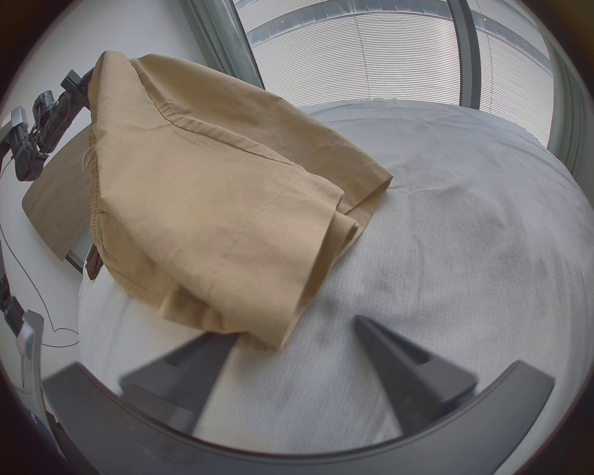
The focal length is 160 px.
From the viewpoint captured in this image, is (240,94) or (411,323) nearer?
(411,323)

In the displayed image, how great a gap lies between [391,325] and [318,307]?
0.04 m

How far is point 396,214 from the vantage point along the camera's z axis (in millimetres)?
113

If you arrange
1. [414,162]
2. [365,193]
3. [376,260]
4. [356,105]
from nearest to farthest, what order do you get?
[376,260], [365,193], [414,162], [356,105]

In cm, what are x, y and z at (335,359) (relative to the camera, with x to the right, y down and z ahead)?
(2.0, 6.1, 6.8)

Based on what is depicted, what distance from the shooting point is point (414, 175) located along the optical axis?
0.447 feet

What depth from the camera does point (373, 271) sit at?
0.302 feet

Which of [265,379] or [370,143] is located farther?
[370,143]

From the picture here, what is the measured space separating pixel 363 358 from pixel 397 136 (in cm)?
30.3

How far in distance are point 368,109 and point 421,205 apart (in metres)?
0.49

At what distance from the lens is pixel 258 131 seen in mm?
145

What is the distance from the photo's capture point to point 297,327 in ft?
0.28

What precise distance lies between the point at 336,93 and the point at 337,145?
1132 mm

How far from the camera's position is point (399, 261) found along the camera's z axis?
0.09 metres

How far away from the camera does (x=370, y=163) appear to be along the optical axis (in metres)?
0.13

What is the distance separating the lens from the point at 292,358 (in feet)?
0.24

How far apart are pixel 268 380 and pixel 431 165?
0.24 meters

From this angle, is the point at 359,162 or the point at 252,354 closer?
the point at 252,354

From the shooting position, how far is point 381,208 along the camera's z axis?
12.2 cm

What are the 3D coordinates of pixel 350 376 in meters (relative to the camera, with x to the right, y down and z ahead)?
(0.026, 0.067, 0.060)

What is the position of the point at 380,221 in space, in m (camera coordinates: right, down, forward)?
(0.064, -0.013, 0.114)

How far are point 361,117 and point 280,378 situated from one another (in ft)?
1.64

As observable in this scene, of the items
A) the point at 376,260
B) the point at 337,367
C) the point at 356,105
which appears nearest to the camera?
the point at 337,367
